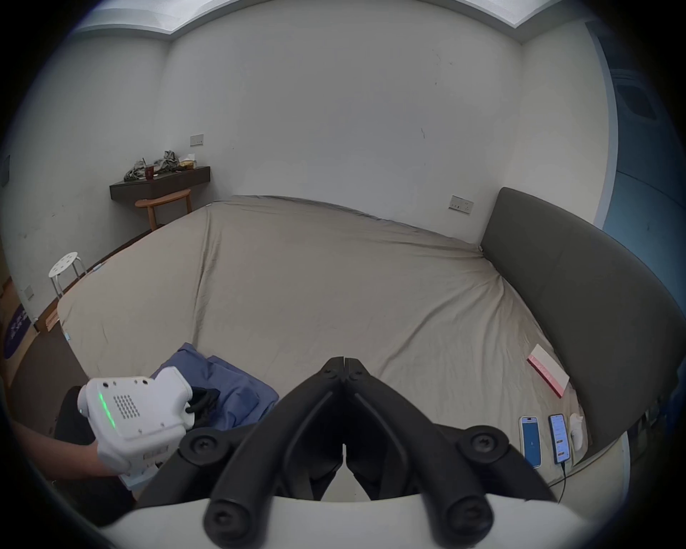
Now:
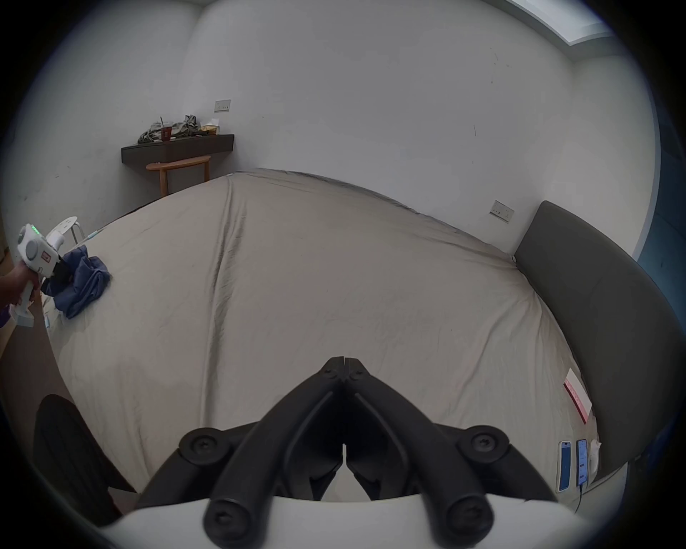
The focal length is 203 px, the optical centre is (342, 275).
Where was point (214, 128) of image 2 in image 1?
[191, 163]
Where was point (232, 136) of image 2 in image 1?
[208, 168]
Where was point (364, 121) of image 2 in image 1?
[320, 142]
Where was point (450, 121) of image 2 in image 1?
[398, 129]
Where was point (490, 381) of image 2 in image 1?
[421, 356]
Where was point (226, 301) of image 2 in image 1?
[204, 306]
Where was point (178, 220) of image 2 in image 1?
[168, 250]
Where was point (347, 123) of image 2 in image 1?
[305, 146]
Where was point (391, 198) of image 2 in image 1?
[353, 209]
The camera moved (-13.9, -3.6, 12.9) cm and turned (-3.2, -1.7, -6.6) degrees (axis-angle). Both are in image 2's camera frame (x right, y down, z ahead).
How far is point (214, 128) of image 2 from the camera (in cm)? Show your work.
In image 1: (191, 163)
Lens distortion: too large to triangulate
Estimated depth ≈ 102.5 cm
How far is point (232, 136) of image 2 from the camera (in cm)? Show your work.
In image 1: (208, 168)
Lens distortion: too large to triangulate
Estimated depth ≈ 118.0 cm
